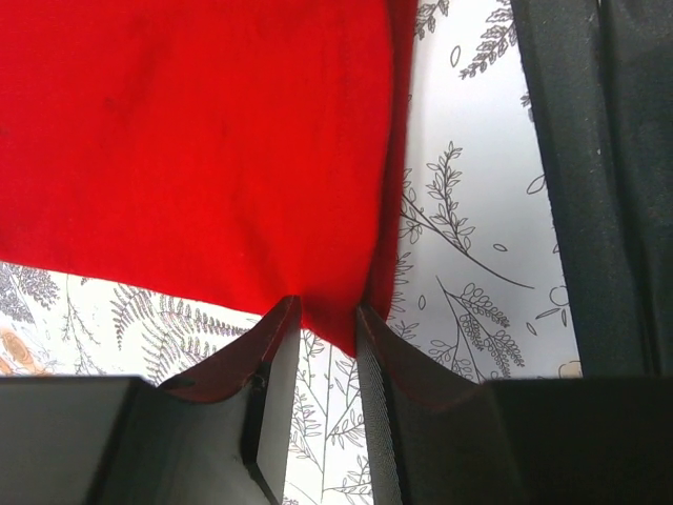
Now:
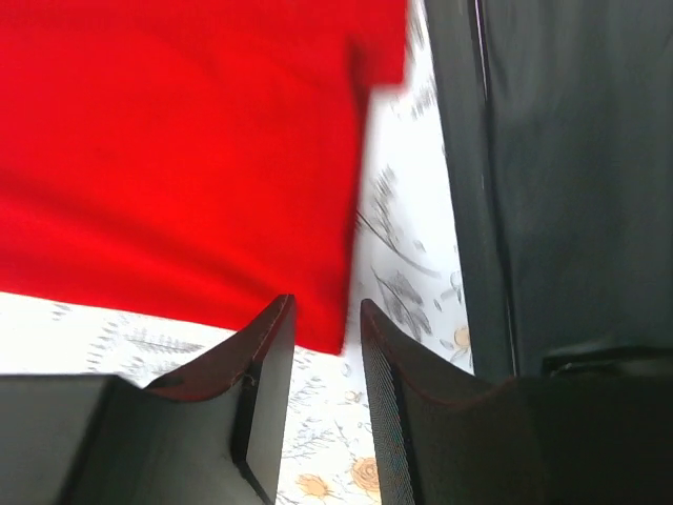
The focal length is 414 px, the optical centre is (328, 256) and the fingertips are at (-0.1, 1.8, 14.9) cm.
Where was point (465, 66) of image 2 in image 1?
out of view
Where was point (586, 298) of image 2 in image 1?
out of view
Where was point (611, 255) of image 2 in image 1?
out of view
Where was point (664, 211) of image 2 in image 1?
out of view
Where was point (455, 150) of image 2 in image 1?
[553, 113]
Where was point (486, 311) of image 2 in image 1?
[609, 338]
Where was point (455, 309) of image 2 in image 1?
[559, 335]
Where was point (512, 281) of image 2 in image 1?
[651, 297]
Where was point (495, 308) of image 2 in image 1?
[623, 336]
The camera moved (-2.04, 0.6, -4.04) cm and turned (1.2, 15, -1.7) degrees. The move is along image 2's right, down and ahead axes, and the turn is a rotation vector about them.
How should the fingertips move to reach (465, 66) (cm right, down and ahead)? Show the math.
In image 1: out of view, so can't triangulate
Depth by eye ≈ 15.3 cm
Right of the camera = (x - centre x) · depth / focal length = (465 - 328) · 15.3 / 414 = 5.1 cm
Down from the camera = (y - centre y) · depth / focal length = (66 - 256) · 15.3 / 414 = -7.0 cm
From the fingertips = (right, down, depth) - fingertips = (5.1, -7.0, 15.3) - (-0.1, 1.8, 14.9) = (5.2, -8.8, 0.4) cm
Would closing now pinch that exact spot? no
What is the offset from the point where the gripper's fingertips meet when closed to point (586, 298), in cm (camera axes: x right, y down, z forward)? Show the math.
In image 1: out of view, so can't triangulate
Depth by eye ≈ 17.8 cm
Right of the camera = (x - centre x) · depth / focal length = (586 - 328) · 17.8 / 414 = 11.1 cm
Down from the camera = (y - centre y) · depth / focal length = (298 - 256) · 17.8 / 414 = 1.8 cm
From the fingertips = (right, down, depth) - fingertips = (11.1, 1.8, 17.8) - (-0.1, 1.8, 14.9) = (11.2, 0.0, 2.9) cm
Would closing now pinch that exact spot? no
